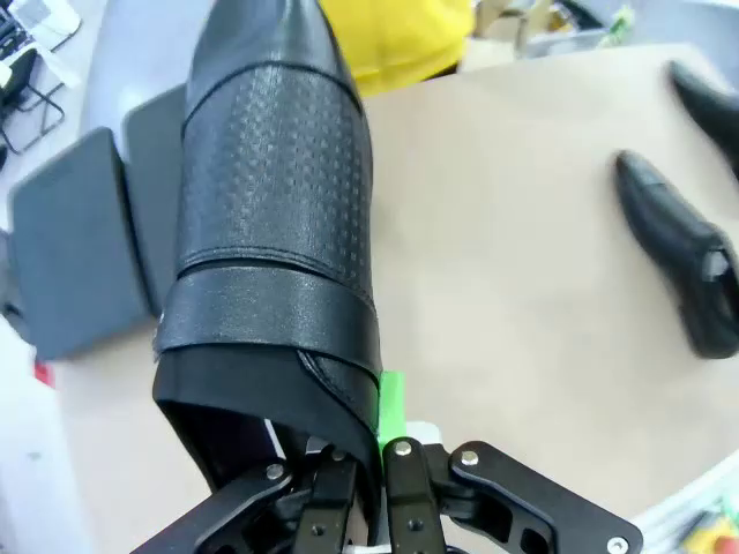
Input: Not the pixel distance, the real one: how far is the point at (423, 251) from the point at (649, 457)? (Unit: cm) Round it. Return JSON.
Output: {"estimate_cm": 35}
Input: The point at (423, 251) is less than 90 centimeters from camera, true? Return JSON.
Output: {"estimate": true}
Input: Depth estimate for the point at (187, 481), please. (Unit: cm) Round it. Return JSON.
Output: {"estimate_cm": 42}
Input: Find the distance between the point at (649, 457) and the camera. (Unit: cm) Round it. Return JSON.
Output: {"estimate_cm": 36}
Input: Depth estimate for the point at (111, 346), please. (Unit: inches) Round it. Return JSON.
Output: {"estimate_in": 19}
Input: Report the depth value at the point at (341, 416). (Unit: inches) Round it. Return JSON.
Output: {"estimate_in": 4}
